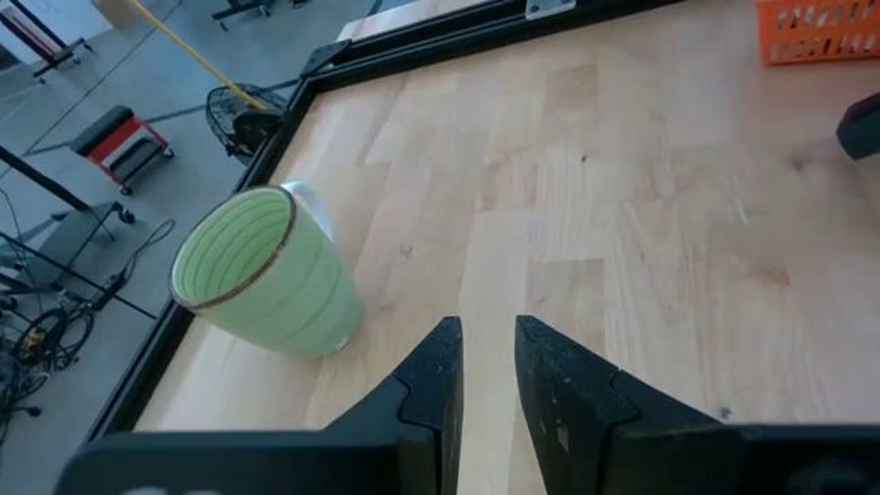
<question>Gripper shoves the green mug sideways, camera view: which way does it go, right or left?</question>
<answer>left</answer>
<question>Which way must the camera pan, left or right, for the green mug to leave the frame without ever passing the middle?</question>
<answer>right</answer>
